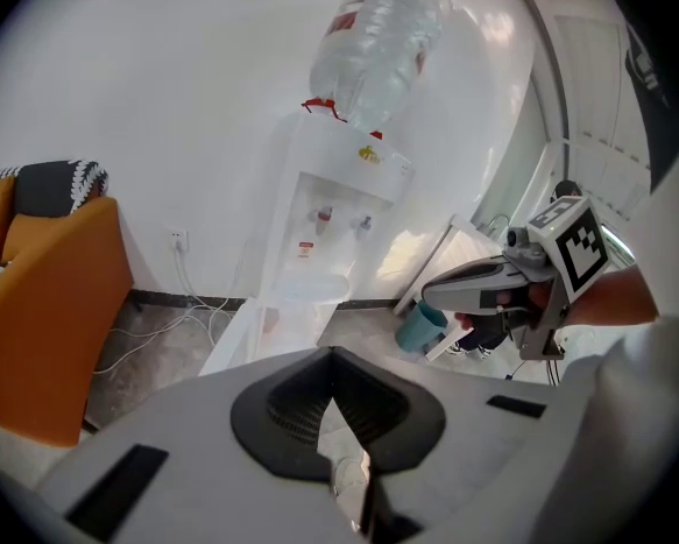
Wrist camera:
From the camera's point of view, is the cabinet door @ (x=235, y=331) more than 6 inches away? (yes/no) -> Yes.
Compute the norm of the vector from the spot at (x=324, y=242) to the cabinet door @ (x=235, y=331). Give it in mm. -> 294 millimeters.
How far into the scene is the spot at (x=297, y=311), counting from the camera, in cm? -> 71.9 centimeters.
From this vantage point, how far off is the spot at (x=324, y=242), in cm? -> 42.7 centimeters.
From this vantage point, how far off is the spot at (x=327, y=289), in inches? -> 20.1 inches.
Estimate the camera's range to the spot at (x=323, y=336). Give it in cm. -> 91.5 centimeters.
